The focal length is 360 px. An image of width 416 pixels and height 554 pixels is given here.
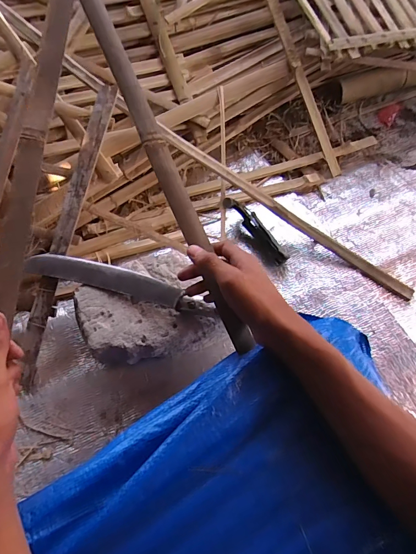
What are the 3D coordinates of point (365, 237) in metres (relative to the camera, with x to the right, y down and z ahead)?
(0.298, -0.074, 0.677)

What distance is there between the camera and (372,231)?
68.2 cm

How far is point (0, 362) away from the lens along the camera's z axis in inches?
12.28

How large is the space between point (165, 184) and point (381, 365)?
0.43m

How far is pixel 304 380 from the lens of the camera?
14.26 inches

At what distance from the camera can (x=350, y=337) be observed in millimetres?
428

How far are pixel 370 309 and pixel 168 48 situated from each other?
658 mm

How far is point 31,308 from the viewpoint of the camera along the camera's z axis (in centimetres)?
56.6

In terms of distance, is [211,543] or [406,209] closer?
[211,543]

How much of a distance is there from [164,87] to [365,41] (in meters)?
0.40

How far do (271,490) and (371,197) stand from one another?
598 millimetres

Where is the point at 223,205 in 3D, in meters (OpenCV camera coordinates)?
(0.029, -0.133, 0.670)

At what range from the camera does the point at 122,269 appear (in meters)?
0.54

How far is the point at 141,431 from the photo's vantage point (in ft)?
1.22

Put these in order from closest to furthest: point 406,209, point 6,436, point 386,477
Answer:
1. point 6,436
2. point 386,477
3. point 406,209

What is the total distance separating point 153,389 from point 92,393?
0.10 meters

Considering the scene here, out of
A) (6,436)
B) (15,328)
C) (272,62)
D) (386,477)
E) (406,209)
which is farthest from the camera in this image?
(272,62)

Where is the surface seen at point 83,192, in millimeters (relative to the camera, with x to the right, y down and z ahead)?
(-203, -139, 588)

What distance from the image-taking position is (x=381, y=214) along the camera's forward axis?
69.7 centimetres

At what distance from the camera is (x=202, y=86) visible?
764 millimetres

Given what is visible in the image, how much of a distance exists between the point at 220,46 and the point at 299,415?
2.621 feet

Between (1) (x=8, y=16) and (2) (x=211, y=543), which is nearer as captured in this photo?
(2) (x=211, y=543)
